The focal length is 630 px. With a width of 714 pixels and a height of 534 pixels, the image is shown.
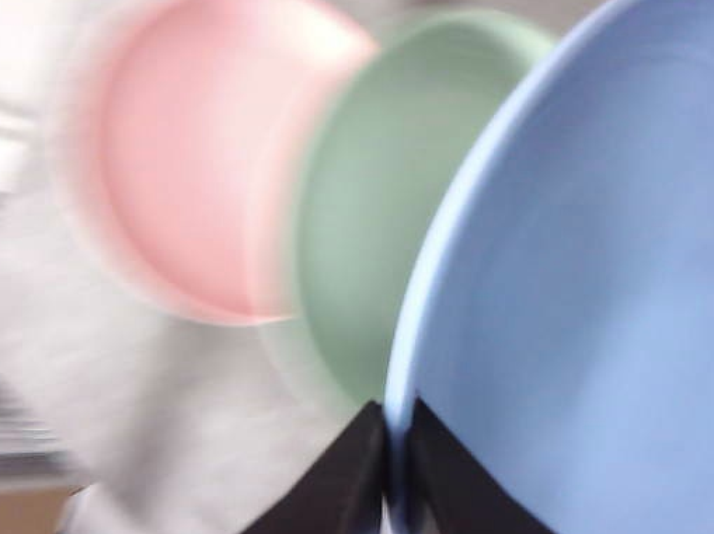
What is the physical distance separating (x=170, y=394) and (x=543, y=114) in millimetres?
469

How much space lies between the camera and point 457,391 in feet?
0.49

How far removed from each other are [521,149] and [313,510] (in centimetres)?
9.3

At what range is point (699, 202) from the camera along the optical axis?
0.592ft

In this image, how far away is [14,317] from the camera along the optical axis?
705 mm

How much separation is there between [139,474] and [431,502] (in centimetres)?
52.0

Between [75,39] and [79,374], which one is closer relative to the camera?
[79,374]

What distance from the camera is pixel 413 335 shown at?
0.377ft

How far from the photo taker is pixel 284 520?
0.263 ft

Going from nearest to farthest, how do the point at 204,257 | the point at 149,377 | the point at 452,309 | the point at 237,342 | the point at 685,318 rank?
the point at 452,309, the point at 685,318, the point at 204,257, the point at 237,342, the point at 149,377

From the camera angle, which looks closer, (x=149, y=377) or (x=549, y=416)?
(x=549, y=416)

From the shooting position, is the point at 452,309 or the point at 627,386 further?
the point at 627,386

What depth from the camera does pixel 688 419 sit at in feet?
0.64

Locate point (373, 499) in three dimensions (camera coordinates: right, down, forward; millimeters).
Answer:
(3, 36, 99)

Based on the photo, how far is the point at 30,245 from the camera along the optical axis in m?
0.71

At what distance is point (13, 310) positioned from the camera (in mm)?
709

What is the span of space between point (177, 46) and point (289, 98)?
0.07 meters

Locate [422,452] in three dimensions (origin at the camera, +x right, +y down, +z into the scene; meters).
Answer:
(0.010, 0.029, 0.097)

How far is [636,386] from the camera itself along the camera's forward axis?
18.4cm

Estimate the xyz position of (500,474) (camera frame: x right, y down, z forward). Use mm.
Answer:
(36, 52, 157)

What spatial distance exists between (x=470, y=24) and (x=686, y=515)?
19.8cm

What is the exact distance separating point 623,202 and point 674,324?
0.153 ft

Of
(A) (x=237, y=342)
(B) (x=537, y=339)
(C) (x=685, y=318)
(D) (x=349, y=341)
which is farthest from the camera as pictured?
(A) (x=237, y=342)
